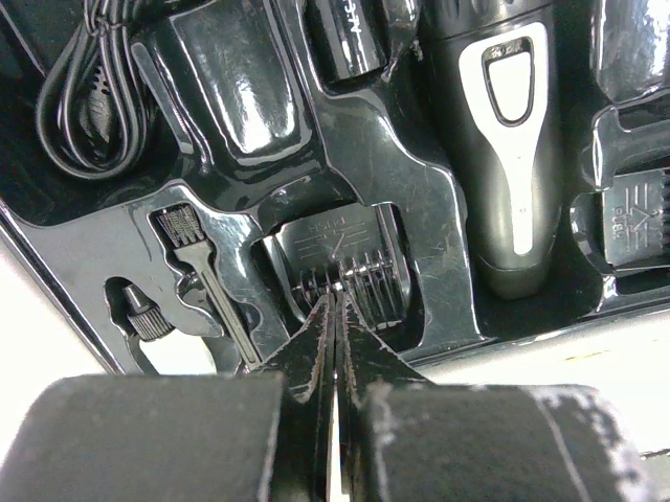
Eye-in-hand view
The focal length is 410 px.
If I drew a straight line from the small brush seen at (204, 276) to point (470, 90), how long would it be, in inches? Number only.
4.1

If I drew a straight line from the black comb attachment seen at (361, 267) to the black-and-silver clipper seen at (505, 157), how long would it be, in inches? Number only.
2.4

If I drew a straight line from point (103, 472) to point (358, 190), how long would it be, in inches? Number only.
4.3

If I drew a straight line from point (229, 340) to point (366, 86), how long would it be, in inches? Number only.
4.1

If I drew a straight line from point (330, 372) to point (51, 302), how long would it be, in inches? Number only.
4.5

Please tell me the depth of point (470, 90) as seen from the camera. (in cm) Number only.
11.8

